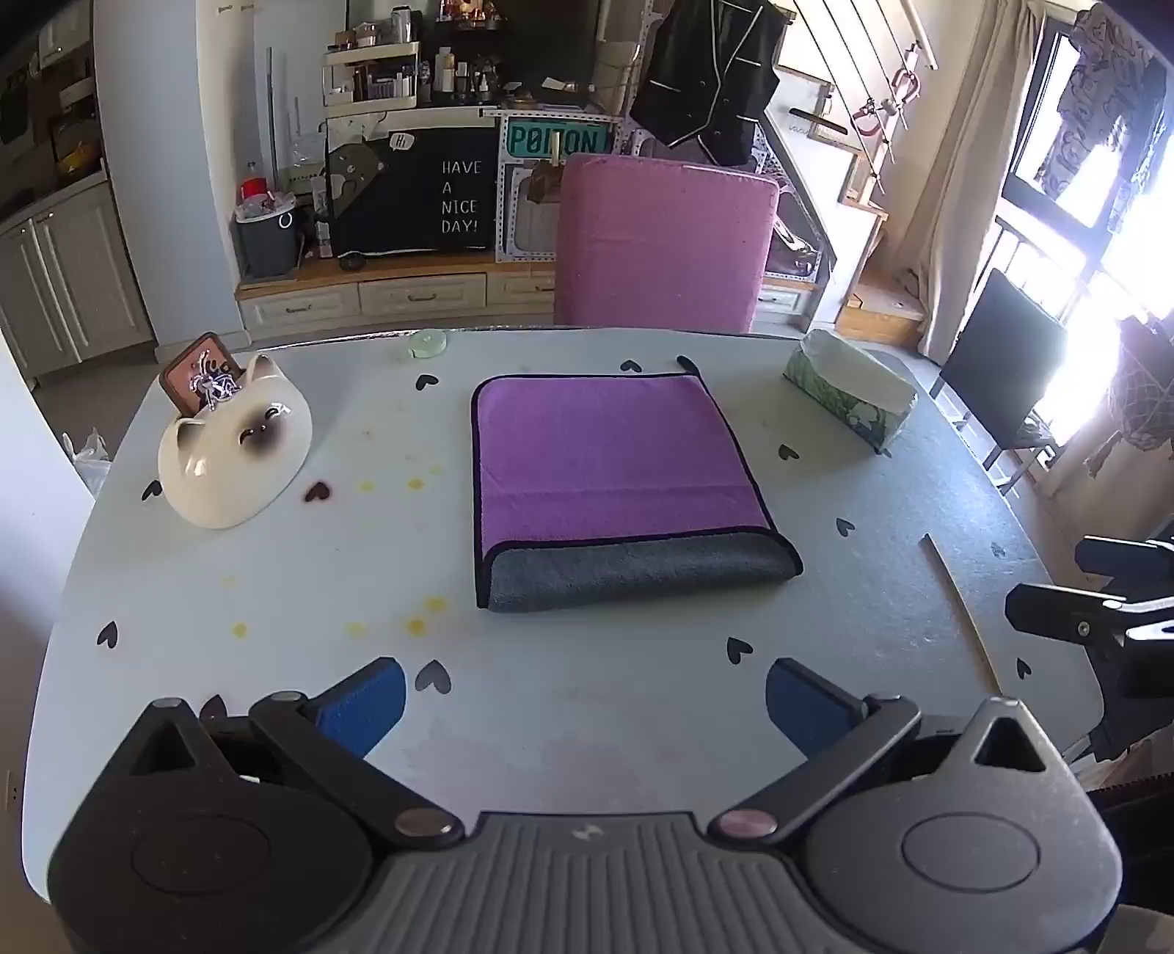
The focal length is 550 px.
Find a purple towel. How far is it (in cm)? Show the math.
Pixel: (613, 488)
Opposite edges: (476, 495), (754, 483)
Size in the image = sqrt((754 - 476)^2 + (495 - 483)^2) = 278 px
Real size ≈ 29.0 cm
Depth = focal length * real size / size in the image = 550 * 29.0 / 278 = 57.4 cm
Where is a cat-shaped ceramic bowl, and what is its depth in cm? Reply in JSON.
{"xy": [226, 461], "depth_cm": 41.3}
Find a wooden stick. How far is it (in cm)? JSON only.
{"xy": [927, 538], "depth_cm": 56.1}
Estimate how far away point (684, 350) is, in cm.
71.6
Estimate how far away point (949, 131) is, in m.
1.712
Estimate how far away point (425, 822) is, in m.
0.061
